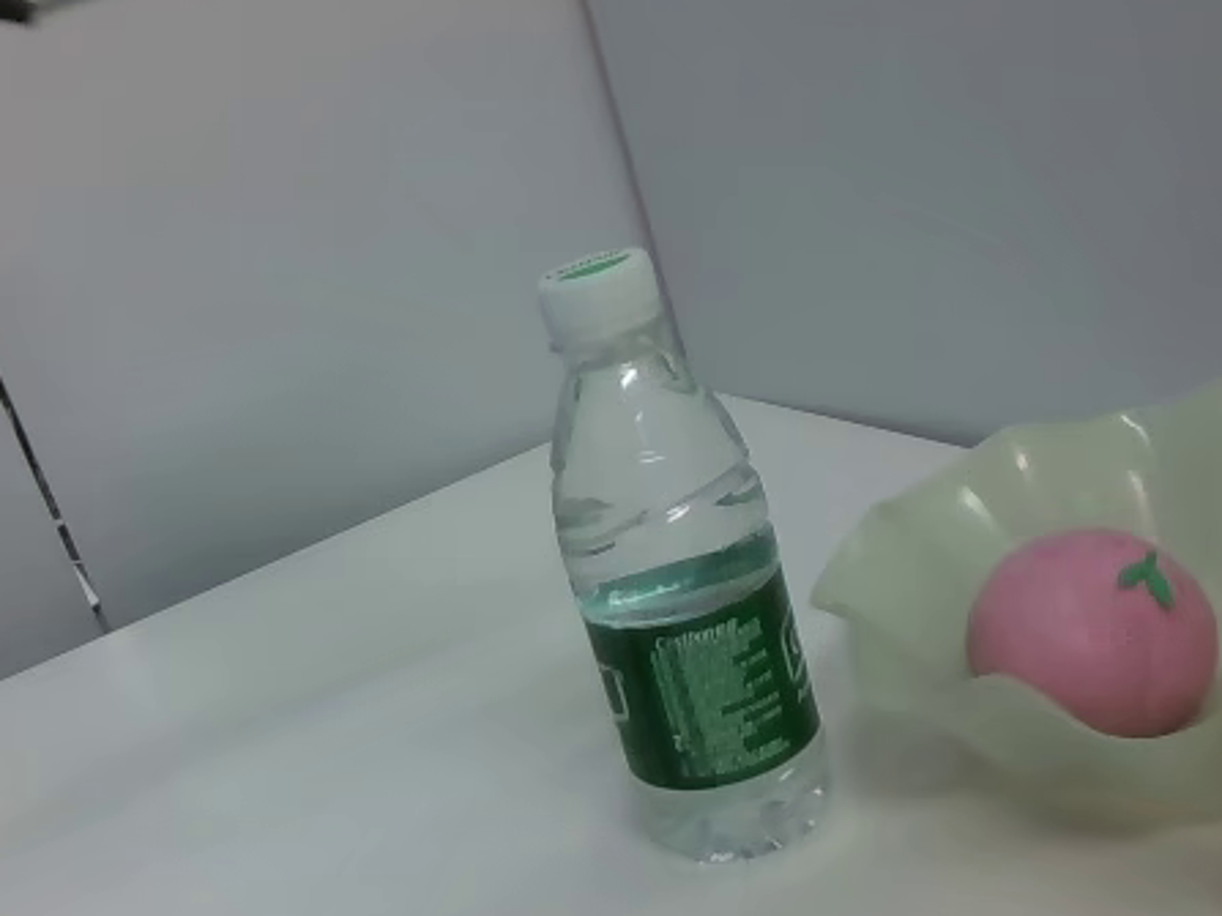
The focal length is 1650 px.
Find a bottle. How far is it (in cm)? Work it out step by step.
Pixel: (660, 504)
Edge pixels: (584, 261), (761, 850)
Size in pixels = √((761 - 584)² + (850 - 261)²) = 615 px
Real size ≈ 17.7 cm
Distance from the camera = focal length · real size / size in pixels = 1650 · 17.7 / 615 = 47.5 cm
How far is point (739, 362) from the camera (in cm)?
88.1
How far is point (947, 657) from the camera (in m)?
0.503
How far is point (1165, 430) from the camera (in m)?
0.555
